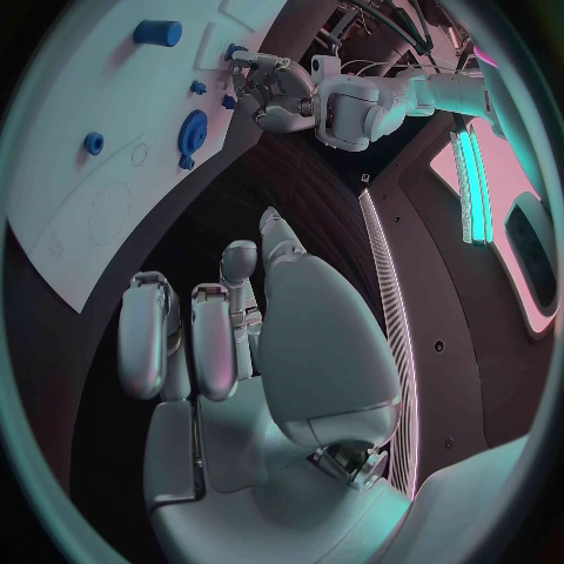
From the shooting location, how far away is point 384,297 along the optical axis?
1.47 m

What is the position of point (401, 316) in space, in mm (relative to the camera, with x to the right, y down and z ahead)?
(1196, 272, 1245)

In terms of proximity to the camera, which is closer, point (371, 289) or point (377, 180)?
point (371, 289)

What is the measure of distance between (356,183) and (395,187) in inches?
32.37

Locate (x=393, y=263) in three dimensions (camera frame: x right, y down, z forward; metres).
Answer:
(1.347, -0.166, 1.559)

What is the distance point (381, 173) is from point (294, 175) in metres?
2.21

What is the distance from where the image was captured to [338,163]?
2.45 meters

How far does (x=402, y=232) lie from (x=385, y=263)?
1.375ft

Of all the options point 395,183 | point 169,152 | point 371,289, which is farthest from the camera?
point 395,183

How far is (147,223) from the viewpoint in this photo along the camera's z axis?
20.7cm

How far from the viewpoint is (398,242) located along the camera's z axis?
5.163ft

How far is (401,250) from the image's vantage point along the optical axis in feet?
4.95

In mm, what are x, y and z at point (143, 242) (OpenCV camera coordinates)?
(-238, -56, 220)

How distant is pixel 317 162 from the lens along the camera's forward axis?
198.4 centimetres

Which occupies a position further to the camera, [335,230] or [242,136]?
[335,230]

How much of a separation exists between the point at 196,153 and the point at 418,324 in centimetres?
171.9

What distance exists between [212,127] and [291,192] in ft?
3.32

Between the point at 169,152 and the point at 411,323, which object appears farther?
the point at 411,323

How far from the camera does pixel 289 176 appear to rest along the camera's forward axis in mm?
1250

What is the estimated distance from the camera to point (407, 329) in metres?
1.15

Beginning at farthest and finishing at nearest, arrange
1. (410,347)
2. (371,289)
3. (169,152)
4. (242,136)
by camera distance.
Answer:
1. (371,289)
2. (410,347)
3. (242,136)
4. (169,152)

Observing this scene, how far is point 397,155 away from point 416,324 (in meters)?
2.52

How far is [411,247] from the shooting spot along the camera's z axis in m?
1.39
